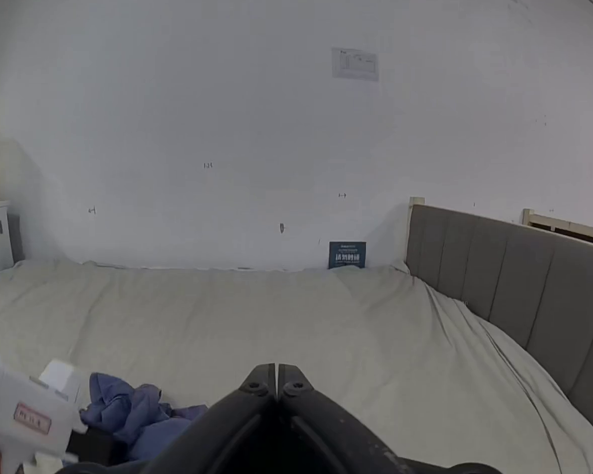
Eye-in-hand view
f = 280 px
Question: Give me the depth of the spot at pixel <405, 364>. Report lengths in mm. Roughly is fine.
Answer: approx. 533 mm

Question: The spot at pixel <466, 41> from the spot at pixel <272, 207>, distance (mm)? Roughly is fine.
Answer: approx. 1431 mm

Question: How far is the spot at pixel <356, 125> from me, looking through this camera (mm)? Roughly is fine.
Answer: approx. 1219 mm

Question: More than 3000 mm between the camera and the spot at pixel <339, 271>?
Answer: no

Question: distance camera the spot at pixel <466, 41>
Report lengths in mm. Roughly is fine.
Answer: approx. 1154 mm

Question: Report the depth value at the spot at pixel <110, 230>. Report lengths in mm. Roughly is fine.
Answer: approx. 1219 mm

